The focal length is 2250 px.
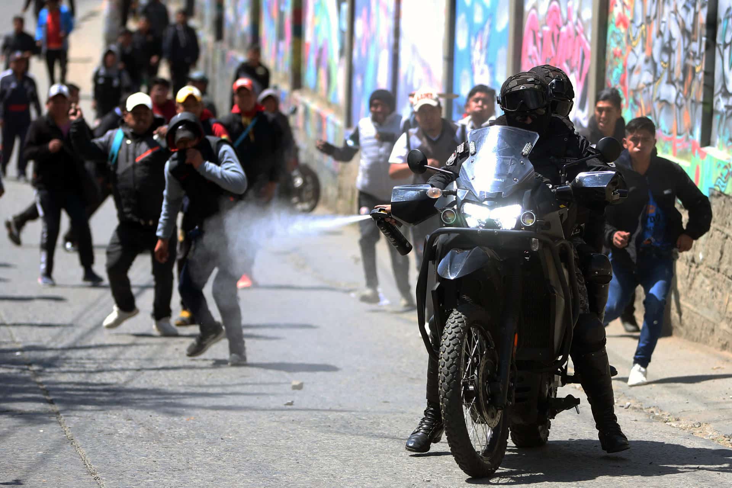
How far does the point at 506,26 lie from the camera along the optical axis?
24.1m

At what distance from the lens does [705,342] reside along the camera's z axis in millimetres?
16766

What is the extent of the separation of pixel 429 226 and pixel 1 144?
20395 millimetres

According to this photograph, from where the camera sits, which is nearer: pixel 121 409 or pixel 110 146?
pixel 121 409

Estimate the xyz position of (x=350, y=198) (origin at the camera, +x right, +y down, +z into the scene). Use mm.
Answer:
(-227, -648, 32312)

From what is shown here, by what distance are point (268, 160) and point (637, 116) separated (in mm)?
3909

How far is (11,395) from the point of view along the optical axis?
14.0 metres

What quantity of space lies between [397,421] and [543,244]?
10.4ft

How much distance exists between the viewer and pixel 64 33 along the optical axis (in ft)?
165

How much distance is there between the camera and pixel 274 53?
46719mm

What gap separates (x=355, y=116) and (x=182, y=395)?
19809 millimetres

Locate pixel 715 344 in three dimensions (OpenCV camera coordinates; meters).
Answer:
(2.55, 0.74, 16.47)

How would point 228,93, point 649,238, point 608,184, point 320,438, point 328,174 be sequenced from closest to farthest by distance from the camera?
1. point 608,184
2. point 320,438
3. point 649,238
4. point 328,174
5. point 228,93

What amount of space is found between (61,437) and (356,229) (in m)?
19.4

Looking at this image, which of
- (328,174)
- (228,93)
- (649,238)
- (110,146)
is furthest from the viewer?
(228,93)

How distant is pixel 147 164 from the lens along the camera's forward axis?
18031 mm

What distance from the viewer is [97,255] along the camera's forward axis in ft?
89.0

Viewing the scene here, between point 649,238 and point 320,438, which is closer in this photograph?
point 320,438

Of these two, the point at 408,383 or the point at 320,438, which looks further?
the point at 408,383

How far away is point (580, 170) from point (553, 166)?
0.43 ft

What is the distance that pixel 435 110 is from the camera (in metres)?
18.2

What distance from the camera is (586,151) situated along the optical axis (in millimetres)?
10594

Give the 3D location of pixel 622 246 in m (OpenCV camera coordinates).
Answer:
(1.65, 0.02, 14.51)
